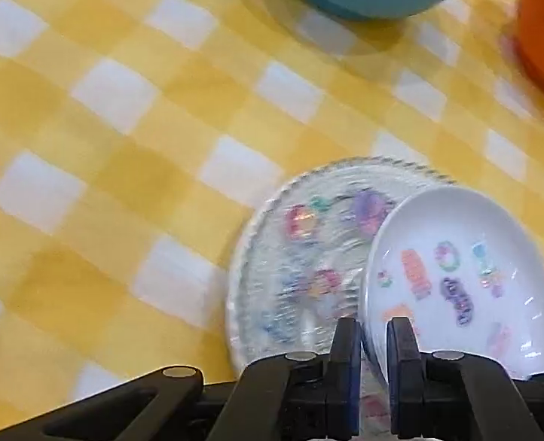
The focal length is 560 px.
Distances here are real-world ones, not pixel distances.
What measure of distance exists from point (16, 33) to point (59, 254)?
0.337ft

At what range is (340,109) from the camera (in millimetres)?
268

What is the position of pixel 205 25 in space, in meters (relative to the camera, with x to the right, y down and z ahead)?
(-0.034, -0.093, 0.259)

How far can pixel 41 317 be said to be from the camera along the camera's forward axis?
0.571 ft

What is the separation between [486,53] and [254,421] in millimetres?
340

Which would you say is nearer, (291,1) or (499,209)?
(499,209)

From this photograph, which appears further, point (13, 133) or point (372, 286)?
point (13, 133)

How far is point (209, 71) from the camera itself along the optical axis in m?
0.247

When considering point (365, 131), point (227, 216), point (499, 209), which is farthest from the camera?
point (365, 131)

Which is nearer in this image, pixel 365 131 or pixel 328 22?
pixel 365 131

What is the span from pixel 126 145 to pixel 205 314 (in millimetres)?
72

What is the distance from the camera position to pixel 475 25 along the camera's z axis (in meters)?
0.360

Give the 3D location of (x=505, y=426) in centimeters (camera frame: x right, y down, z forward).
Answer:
(3.3, 3.0, 7.2)

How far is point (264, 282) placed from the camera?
0.623 ft

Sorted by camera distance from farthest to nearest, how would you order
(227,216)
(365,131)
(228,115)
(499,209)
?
(365,131)
(228,115)
(227,216)
(499,209)

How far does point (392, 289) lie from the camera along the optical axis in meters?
0.174

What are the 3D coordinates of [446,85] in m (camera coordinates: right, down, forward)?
(0.101, -0.080, 0.313)

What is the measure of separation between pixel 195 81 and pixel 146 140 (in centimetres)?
4.0

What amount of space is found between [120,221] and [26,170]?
0.134 ft

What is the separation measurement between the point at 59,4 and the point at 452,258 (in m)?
0.201

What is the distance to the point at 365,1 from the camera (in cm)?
26.5

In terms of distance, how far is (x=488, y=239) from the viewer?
0.197 metres

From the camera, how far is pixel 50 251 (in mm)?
185
